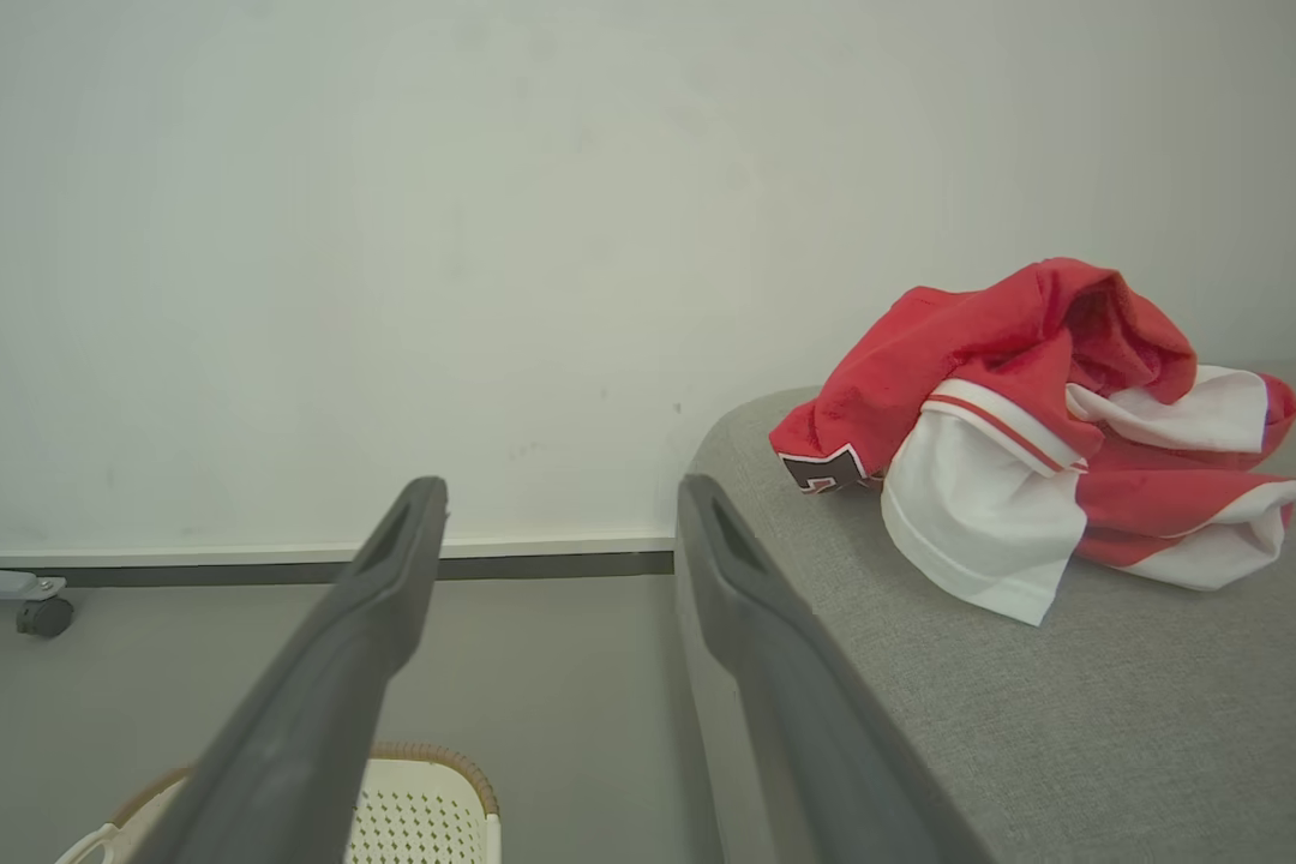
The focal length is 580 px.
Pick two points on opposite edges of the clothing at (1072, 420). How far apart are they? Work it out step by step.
Actual size: about 16.7 cm
Edges: (957, 596), (1150, 304)
Size in the image = sqrt((1150 - 957)^2 + (596 - 304)^2) = 350 px
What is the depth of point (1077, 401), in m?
0.280
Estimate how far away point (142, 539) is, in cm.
81.6
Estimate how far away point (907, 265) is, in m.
0.598
